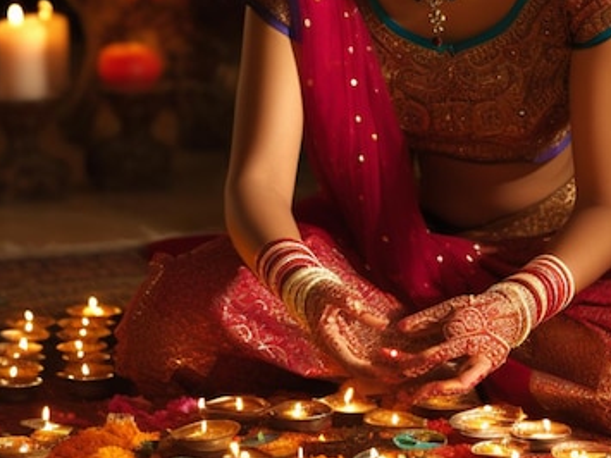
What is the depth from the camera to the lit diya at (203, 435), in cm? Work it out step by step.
Opposite edges: (166, 437), (236, 437)
Real size across the view ≈ 9.0 cm
Size in pixels = 236 − 166 = 70 px
Focal length ≈ 2100 px
Depth = focal length × real size / size in pixels = 2100 × 9.0 / 70 = 270.0 cm
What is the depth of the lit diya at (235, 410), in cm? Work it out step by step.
Opposite edges: (200, 408), (270, 408)
Real size across the view ≈ 9.4 cm
Size in pixels = 270 − 200 = 70 px
Depth = focal length × real size / size in pixels = 2100 × 9.4 / 70 = 282.0 cm
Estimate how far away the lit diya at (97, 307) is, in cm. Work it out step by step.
Opposite edges: (66, 308), (121, 310)
Real size across the view ≈ 9.0 cm
Size in pixels = √((121 − 66)² + (310 − 308)²) = 55 px
Depth = focal length × real size / size in pixels = 2100 × 9.0 / 55 = 343.6 cm
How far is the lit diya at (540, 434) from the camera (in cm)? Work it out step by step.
Opposite edges: (510, 434), (571, 434)
Real size across the view ≈ 7.9 cm
Size in pixels = 571 − 510 = 61 px
Depth = focal length × real size / size in pixels = 2100 × 7.9 / 61 = 272.0 cm
